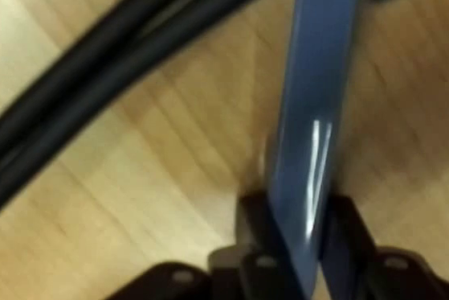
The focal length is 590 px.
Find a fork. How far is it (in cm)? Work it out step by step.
Pixel: (319, 66)
Edge pixels: (279, 115), (339, 125)
Size in the image = √((339 − 279)² + (125 − 115)²) = 61 px
True size ≈ 1.6 cm
Distance from the camera = focal length × true size ÷ size in the image = 590 × 1.6 ÷ 61 = 15.5 cm
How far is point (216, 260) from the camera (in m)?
0.141
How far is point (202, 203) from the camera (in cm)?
17.8
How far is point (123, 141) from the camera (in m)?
0.172
